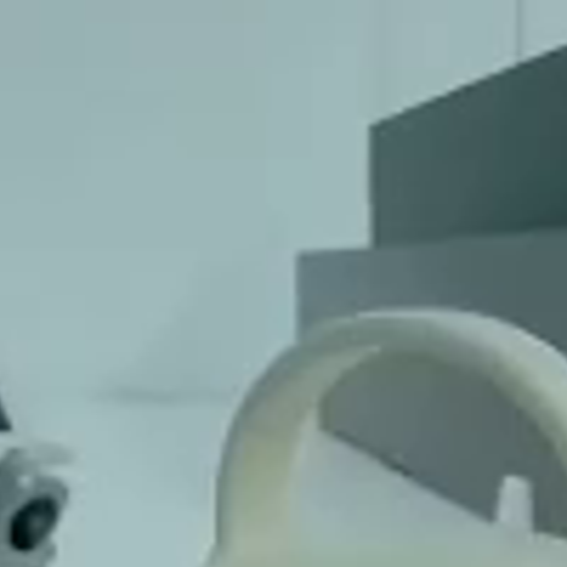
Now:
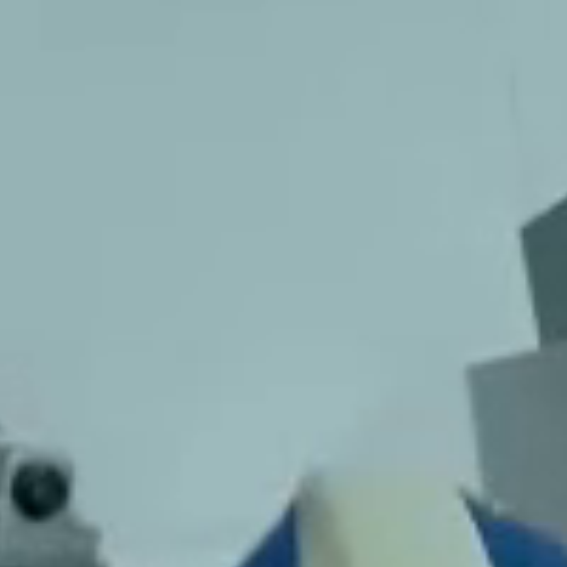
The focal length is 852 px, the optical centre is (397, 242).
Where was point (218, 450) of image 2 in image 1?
[37, 304]
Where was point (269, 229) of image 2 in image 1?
[118, 87]
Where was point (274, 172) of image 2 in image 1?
[132, 30]
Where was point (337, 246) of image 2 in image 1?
[184, 114]
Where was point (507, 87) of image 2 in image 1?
out of view
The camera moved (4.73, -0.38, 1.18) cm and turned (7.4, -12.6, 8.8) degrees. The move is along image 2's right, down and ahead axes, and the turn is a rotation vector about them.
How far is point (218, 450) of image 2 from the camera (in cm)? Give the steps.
Same point in image 1: (37, 304)
Lens distortion: too large to triangulate
Depth by eye ≈ 136.9 cm
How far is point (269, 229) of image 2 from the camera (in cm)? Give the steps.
Same point in image 1: (118, 87)
Lens distortion: too large to triangulate
Depth by eye ≈ 145.2 cm
